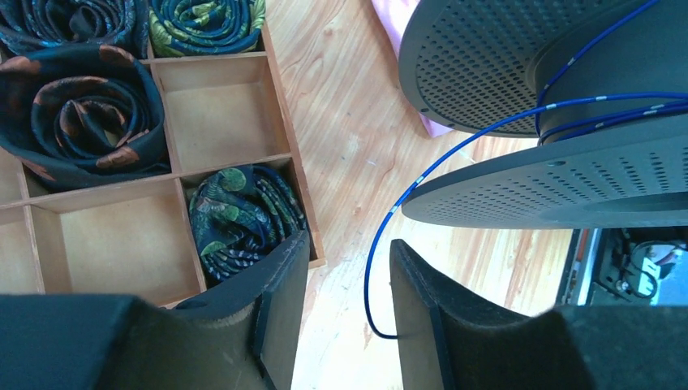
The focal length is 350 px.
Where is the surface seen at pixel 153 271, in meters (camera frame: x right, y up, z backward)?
(-0.149, -0.055, -0.264)

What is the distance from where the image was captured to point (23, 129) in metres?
0.200

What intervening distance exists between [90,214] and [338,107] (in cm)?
22.5

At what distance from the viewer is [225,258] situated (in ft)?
0.778

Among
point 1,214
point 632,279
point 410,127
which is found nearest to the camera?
point 1,214

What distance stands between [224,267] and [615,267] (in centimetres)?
46.4

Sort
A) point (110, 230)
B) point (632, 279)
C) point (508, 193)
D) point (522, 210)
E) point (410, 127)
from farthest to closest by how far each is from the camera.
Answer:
point (632, 279) → point (410, 127) → point (110, 230) → point (522, 210) → point (508, 193)

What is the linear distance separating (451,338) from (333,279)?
0.866ft

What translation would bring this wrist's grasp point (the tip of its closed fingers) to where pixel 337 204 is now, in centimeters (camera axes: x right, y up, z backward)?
(-1.2, 1.3, -17.9)

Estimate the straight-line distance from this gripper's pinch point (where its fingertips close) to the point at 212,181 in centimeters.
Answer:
11.6

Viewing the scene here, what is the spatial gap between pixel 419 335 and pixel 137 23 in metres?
0.266

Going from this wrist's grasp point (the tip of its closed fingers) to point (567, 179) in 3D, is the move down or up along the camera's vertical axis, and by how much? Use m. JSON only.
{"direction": "up", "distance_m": 0.023}

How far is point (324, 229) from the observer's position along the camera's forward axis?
0.320 metres

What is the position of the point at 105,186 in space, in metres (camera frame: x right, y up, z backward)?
(-0.157, 0.008, -0.222)

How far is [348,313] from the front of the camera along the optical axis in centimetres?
31.5

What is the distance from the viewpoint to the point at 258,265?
10.6 centimetres

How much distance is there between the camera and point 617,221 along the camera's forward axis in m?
0.164

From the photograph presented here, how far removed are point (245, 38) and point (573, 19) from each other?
0.712 feet

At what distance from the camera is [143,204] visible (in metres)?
0.268

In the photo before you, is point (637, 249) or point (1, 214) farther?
point (637, 249)

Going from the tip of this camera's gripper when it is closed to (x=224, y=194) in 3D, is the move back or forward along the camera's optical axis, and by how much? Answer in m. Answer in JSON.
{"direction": "forward", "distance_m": 0.074}

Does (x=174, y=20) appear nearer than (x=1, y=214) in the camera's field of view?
No

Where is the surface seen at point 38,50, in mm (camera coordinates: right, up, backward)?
(-182, 86, -202)

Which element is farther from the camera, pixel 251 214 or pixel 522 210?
pixel 251 214

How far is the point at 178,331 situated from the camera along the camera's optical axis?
4.4 centimetres

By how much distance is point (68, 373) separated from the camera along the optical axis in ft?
0.099

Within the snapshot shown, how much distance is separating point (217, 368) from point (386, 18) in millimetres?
373
